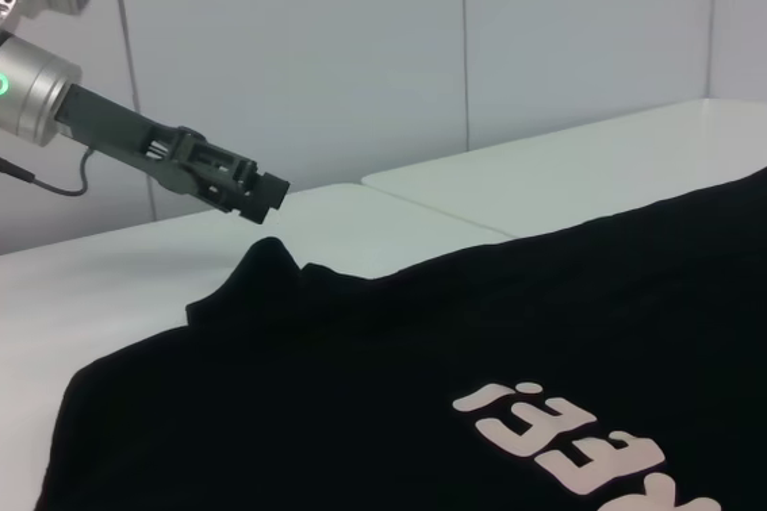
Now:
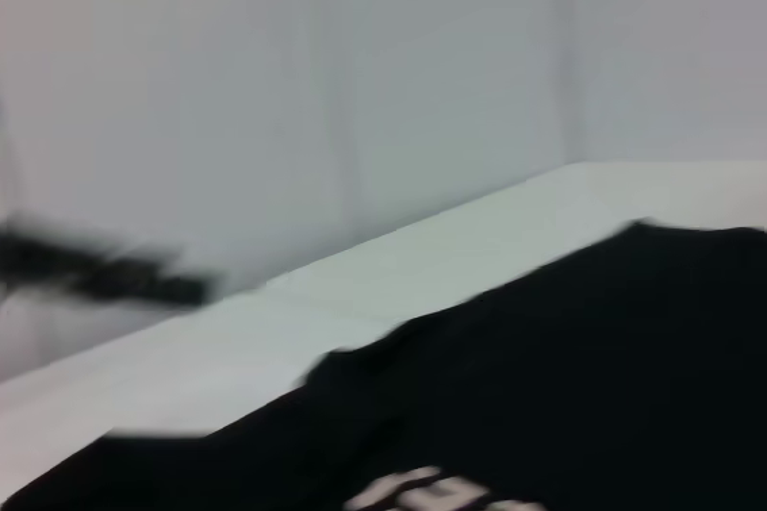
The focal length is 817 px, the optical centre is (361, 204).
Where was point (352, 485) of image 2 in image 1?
[451, 389]
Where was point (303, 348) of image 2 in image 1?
[403, 246]
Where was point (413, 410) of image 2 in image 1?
[518, 324]
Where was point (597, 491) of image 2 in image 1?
[721, 438]
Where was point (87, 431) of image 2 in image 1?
[184, 294]
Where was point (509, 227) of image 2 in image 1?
[629, 156]
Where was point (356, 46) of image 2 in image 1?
out of view
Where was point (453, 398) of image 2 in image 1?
[562, 319]
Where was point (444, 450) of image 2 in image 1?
[551, 370]
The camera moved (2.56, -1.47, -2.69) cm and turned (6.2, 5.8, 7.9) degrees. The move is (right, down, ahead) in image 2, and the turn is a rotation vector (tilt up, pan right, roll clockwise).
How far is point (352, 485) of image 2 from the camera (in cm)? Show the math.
Match in image 1: (451, 389)
Lens distortion: small
Corrected for the turn = (451, 389) rotated by (-6.2, -5.8, -7.9) degrees = (401, 474)
Parallax in x = 401 − 352 = 49 px
Pixels from centre = 401 − 361 = 40 px
Depth = (focal length × move right − pixels from centre × move ahead) / parallax = (817 × 2.56 − 40 × (-2.69)) / 49 = (2091.52 − (-107.6)) / 49 = 2199.12 / 49 = 44.9 cm
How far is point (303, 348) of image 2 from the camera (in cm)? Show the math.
Match in image 1: (403, 246)
Lens distortion: small
Corrected for the turn = (403, 246) rotated by (-6.2, -5.8, -7.9) degrees = (332, 335)
Parallax in x = 332 − 303 = 29 px
Pixels from centre = 332 − 361 = -29 px
Depth = (focal length × move right − pixels from centre × move ahead) / parallax = (817 × 2.56 − (-29) × (-2.69)) / 29 = (2091.52 − 78.01) / 29 = 2013.51 / 29 = 69.4 cm
